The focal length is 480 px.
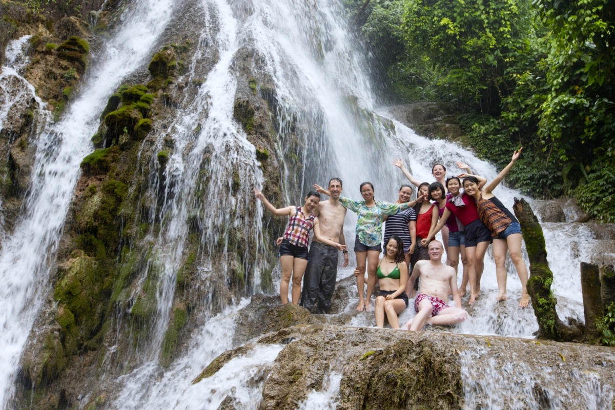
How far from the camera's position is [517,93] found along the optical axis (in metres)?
14.0

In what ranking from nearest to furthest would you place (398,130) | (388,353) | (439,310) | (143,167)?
(388,353) → (439,310) → (143,167) → (398,130)

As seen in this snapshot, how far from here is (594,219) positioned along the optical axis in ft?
33.4

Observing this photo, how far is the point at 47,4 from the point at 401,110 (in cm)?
1131

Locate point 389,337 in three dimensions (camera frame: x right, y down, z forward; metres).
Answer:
(0.70, 1.13, 4.05)

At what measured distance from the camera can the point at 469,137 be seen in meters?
14.8

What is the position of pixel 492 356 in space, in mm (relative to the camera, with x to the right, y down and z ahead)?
(1326, 1091, 3414)

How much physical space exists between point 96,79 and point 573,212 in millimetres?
11317

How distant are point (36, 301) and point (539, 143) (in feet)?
42.3

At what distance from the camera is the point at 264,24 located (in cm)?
1265

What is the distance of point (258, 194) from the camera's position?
624 cm

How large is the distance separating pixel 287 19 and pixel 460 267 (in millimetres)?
9054

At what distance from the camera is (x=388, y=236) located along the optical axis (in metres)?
6.18

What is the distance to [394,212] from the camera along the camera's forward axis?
620 cm

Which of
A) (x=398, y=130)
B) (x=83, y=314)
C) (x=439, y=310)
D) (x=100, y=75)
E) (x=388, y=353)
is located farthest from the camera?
(x=398, y=130)

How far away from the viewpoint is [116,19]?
13.2 m

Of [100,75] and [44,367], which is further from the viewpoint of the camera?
[100,75]

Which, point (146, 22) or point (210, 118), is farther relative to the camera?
point (146, 22)

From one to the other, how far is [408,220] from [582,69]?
6.56 meters

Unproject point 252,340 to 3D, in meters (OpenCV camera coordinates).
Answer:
(-0.63, 1.55, 5.48)

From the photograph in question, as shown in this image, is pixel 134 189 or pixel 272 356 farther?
pixel 134 189

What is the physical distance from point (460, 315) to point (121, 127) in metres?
6.62

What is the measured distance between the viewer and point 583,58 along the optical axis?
10820 mm
